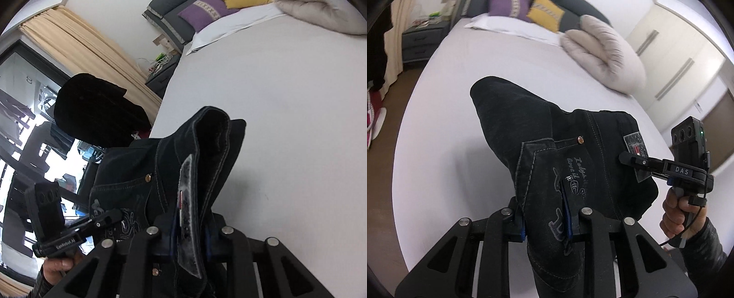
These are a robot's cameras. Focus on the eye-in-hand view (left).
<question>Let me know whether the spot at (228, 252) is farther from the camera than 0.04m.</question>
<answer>yes</answer>
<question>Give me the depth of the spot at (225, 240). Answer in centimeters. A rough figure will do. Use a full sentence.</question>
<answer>The depth of the spot at (225, 240) is 7cm.</answer>
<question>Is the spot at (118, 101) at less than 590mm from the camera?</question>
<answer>no</answer>
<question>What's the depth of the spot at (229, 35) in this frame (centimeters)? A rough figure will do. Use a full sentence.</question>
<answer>From the lens, the spot at (229, 35) is about 72cm away.</answer>
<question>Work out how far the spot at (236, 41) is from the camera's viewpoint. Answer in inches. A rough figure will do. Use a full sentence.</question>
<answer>The spot at (236, 41) has a depth from the camera of 24in.</answer>
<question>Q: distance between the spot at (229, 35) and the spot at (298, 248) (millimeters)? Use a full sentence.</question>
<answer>The actual distance between the spot at (229, 35) and the spot at (298, 248) is close to 1025mm.</answer>
